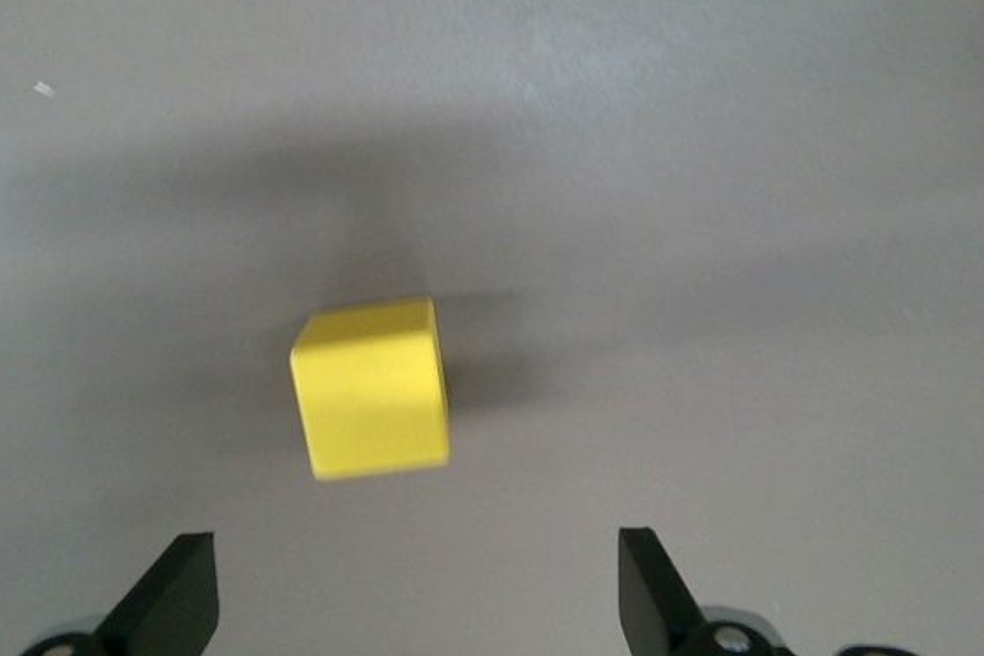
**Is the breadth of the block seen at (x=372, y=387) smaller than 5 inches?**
yes

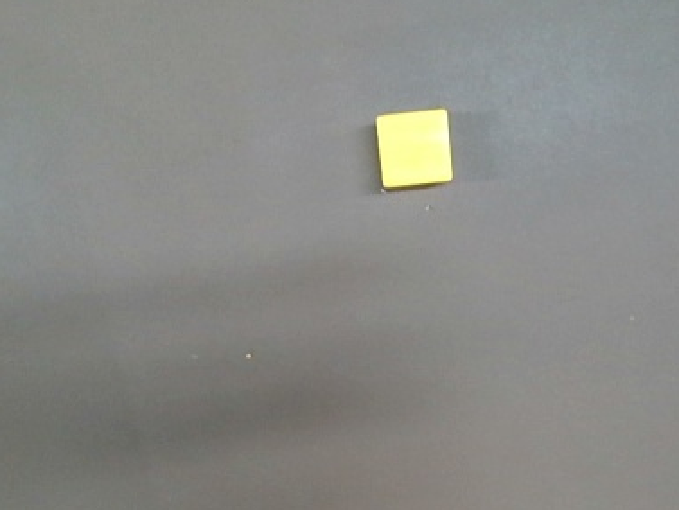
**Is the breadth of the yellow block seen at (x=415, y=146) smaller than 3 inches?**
yes

